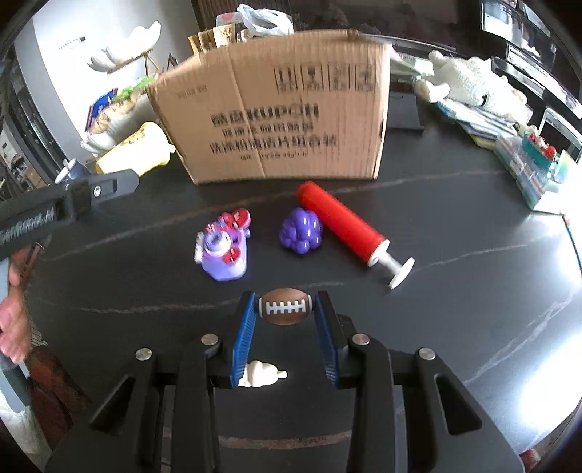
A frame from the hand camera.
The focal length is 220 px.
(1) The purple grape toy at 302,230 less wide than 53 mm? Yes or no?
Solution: yes
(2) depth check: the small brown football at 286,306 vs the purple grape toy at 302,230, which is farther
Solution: purple grape toy
